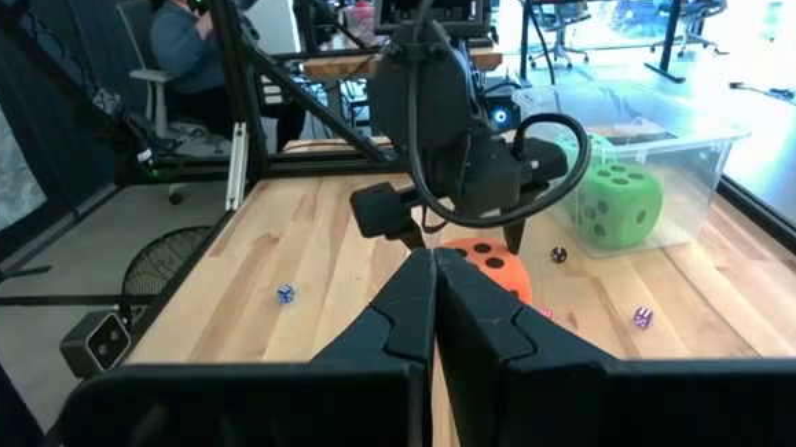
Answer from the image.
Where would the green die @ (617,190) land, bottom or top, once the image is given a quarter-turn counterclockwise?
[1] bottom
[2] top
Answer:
2
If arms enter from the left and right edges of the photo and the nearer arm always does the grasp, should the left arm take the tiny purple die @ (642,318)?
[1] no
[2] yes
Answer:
1
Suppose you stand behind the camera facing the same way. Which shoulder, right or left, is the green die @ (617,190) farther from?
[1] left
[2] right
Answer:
1
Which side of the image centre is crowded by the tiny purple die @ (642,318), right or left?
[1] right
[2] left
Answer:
1
